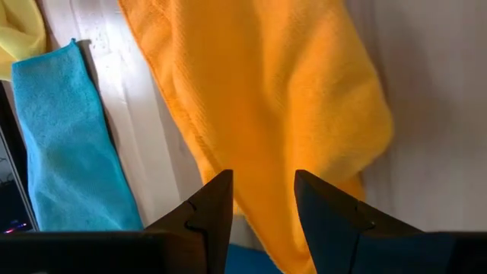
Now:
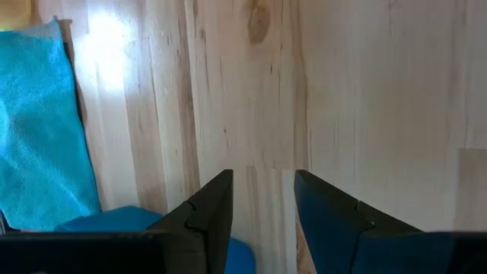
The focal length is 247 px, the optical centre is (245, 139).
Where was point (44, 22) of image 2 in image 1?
[62, 46]
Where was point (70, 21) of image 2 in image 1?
[89, 42]
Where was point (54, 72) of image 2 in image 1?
[79, 98]
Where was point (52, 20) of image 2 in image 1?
[71, 43]
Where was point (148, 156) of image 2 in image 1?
[193, 180]
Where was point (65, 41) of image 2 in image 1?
[86, 63]
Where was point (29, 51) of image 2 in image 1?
[50, 78]
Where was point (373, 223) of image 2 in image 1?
on the gripper
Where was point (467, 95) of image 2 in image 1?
out of view
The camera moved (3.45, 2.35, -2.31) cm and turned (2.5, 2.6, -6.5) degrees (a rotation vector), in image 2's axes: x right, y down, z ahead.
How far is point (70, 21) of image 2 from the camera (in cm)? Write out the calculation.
Same point in image 1: (89, 42)
Lens distortion: small
Corrected for the turn = (89, 42) rotated by (-2.5, -2.6, 6.5) degrees = (88, 34)
Parallax in x = 88 − 70 = 18 px
Pixels from centre = 88 − 245 = -157 px
Depth = (focal length × move right − pixels from centre × move ahead) ÷ parallax = (247 × 3.45 − (-157) × (-2.31)) ÷ 18 = (852.15 − 362.67) ÷ 18 = 489.48 ÷ 18 = 27.2 cm
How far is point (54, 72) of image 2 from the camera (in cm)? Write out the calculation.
Same point in image 1: (79, 98)
Lens distortion: small
Corrected for the turn = (79, 98) rotated by (-2.5, -2.6, 6.5) degrees = (69, 88)
Parallax in y = 88 − 72 = 16 px
Pixels from centre = 88 − 139 = -51 px
Depth = (focal length × move down − pixels from centre × move ahead) ÷ parallax = (247 × 2.35 − (-51) × (-2.31)) ÷ 16 = (580.45 − 117.81) ÷ 16 = 462.64 ÷ 16 = 28.9 cm
